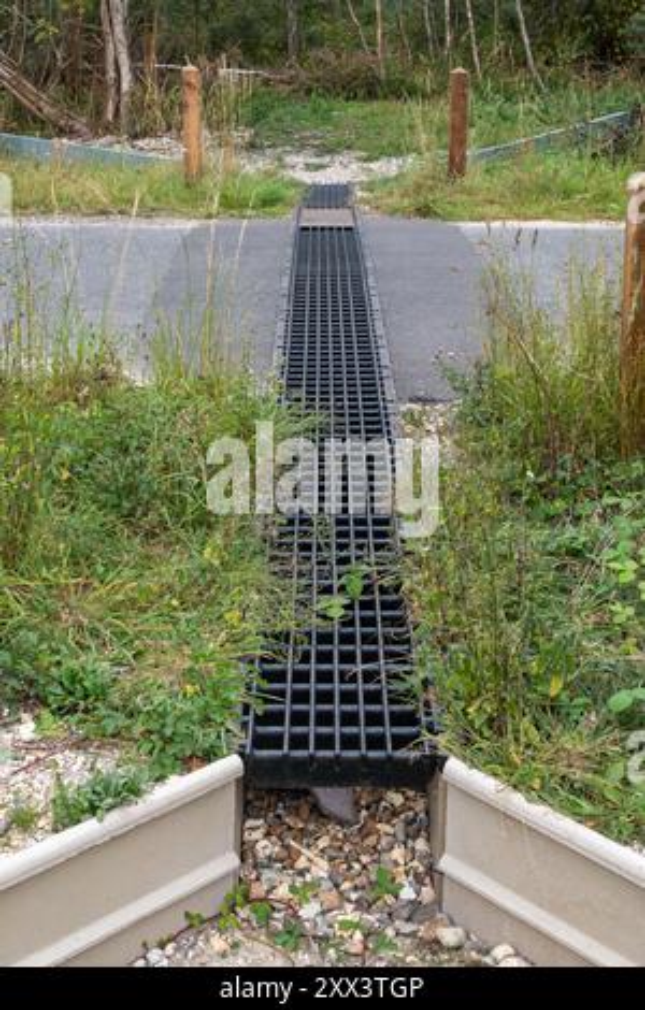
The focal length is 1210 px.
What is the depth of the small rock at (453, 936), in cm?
230.3
